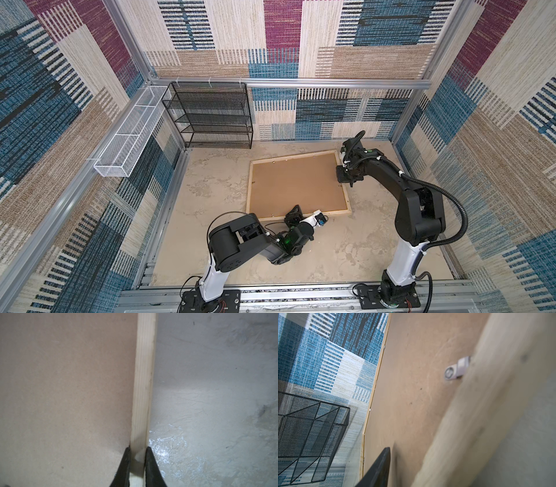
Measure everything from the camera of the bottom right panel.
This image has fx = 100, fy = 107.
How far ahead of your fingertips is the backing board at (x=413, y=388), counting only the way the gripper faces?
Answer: Approximately 0.8 in.
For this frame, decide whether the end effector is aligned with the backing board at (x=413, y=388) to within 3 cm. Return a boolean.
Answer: false
